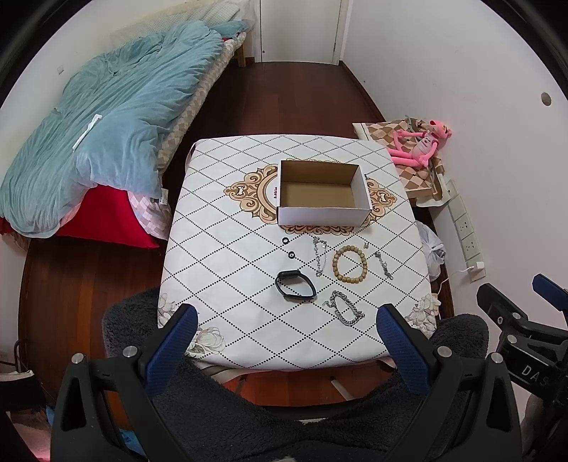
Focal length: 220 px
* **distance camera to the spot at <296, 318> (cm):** 37
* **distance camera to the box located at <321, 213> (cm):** 40
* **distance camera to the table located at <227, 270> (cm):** 41
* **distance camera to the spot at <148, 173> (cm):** 45
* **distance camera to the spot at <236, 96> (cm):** 142
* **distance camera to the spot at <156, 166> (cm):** 48
